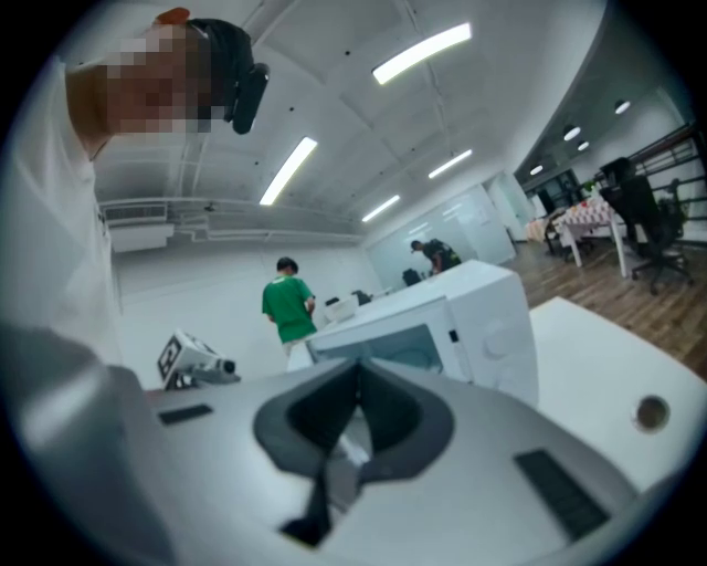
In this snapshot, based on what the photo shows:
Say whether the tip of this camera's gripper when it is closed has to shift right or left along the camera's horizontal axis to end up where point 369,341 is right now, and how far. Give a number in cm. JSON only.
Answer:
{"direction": "right", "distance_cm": 5.1}

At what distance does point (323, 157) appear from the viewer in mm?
2998

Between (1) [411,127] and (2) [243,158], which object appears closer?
(2) [243,158]

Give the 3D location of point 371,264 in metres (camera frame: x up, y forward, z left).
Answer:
(0.492, 6.110, -0.520)

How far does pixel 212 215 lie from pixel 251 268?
1260mm

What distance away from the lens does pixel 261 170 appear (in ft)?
8.22

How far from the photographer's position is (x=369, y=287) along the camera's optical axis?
18.029 feet

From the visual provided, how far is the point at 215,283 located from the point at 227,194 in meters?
1.71

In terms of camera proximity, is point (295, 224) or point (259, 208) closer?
point (259, 208)

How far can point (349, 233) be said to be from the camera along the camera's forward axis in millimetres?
5459

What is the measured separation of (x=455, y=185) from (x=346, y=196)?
11.125 ft

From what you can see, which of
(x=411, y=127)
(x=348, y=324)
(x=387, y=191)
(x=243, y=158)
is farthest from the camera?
(x=387, y=191)

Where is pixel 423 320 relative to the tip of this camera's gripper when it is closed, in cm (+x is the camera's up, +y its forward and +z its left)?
(-1.4, 14.5, -11.2)

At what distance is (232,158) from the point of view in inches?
76.45

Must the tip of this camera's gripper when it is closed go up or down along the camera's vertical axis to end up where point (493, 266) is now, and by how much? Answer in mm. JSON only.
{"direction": "up", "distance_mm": 72}

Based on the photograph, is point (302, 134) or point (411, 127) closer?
point (302, 134)

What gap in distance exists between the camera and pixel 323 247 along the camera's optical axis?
4.80 metres

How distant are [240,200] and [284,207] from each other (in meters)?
0.93

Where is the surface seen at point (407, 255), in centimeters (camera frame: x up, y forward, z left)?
(73.1, 533.6, -163.0)

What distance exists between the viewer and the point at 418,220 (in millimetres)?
5031

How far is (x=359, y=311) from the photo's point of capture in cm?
47.9

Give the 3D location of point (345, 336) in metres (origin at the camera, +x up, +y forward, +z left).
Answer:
(-0.121, 0.332, 0.026)

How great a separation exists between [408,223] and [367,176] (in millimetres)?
2007

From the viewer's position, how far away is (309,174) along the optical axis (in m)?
3.30

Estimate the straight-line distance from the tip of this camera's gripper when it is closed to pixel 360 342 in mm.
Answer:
512

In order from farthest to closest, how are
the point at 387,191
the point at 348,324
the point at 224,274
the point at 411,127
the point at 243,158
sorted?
1. the point at 387,191
2. the point at 411,127
3. the point at 224,274
4. the point at 243,158
5. the point at 348,324

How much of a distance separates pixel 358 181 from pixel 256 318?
169.03 inches
